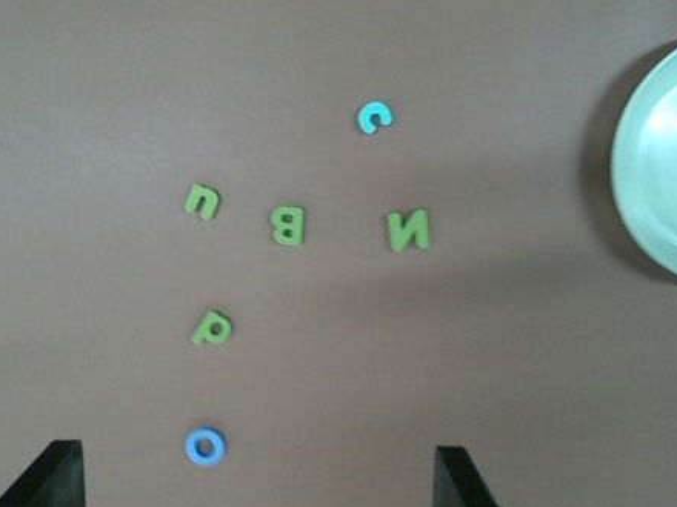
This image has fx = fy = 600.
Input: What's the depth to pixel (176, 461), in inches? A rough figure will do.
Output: That's 20 inches.
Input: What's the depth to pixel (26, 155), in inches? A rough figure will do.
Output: That's 19 inches.
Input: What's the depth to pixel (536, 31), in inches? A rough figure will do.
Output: That's 19 inches.
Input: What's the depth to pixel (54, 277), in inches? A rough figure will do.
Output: That's 19 inches.
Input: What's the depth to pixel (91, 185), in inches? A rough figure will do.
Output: That's 19 inches.
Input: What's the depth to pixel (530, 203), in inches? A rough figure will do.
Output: That's 19 inches.
